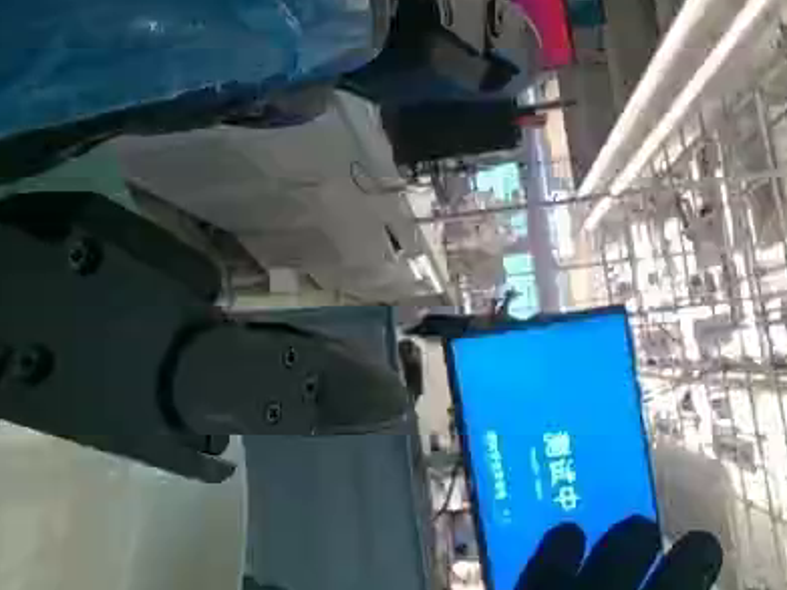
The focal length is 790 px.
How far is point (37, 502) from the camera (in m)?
0.34
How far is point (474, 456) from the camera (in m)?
1.47
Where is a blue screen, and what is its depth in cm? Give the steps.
Location: (550, 444)
Edges: (467, 473), (650, 443)
Size in the image = sqrt((650 - 467)^2 + (473 - 443)^2) = 185 px
True size: about 33.7 cm
Distance from the camera = focal length * true size / size in the image = 790 * 33.7 / 185 = 143.9 cm
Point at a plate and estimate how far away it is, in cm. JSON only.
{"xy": [57, 582], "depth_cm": 35.0}
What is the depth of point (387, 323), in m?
1.18
